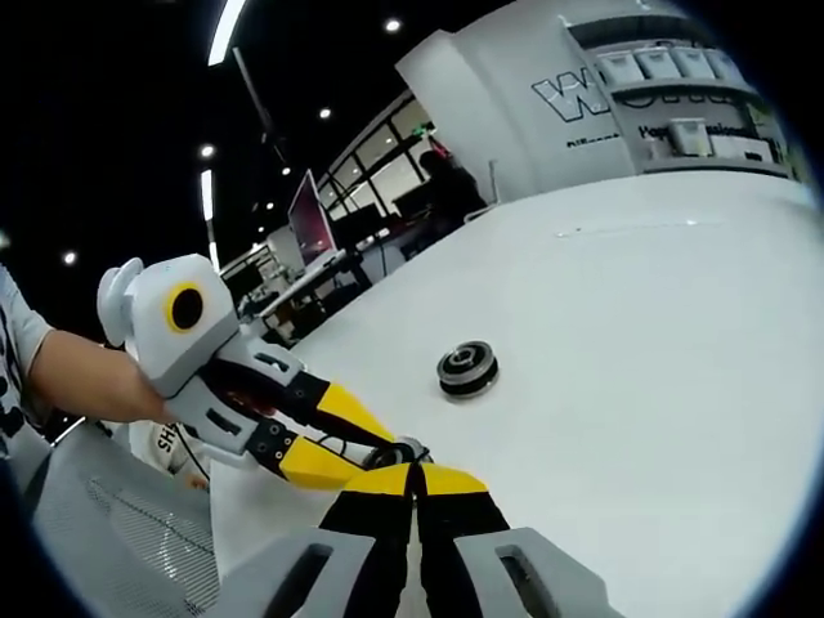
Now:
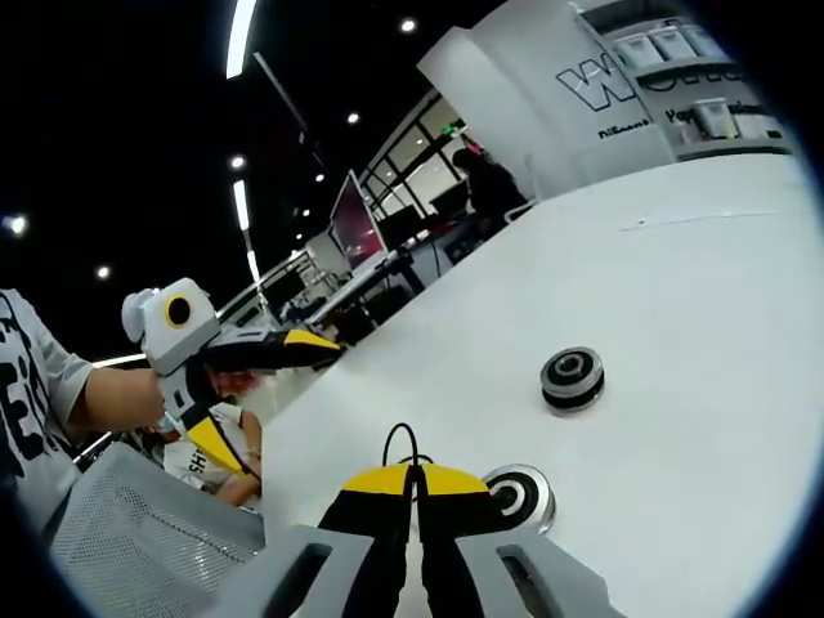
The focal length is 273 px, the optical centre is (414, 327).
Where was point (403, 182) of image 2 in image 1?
[368, 180]
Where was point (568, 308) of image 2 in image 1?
[486, 307]
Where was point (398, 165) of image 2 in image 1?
[364, 163]
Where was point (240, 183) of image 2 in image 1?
[207, 173]
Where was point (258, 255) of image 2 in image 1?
[219, 247]
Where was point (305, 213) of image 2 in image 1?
[269, 206]
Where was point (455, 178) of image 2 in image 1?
[419, 179]
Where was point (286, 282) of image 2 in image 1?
[245, 275]
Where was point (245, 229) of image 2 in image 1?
[208, 220]
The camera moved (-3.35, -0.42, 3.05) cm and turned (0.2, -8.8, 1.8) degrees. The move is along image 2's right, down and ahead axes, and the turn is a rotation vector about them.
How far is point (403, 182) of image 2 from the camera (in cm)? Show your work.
Same point in image 1: (368, 180)
Lens distortion: too large to triangulate
Estimated depth ≈ 400.3 cm
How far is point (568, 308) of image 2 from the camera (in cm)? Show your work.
Same point in image 1: (486, 307)
Lens distortion: too large to triangulate
Estimated depth ≈ 23.9 cm
